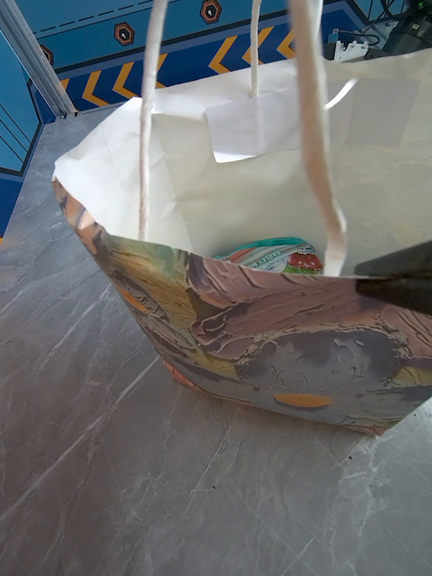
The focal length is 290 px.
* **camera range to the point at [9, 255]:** 19.5 inches.
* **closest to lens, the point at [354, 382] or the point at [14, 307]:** The point at [354, 382].
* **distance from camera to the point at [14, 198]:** 22.3 inches.
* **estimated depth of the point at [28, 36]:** 24.9 inches.
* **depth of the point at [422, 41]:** 15.2 inches.
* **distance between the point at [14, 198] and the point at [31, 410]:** 16.8 inches.
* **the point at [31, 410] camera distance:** 14.0 inches.
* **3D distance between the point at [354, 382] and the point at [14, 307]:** 17.9 inches.
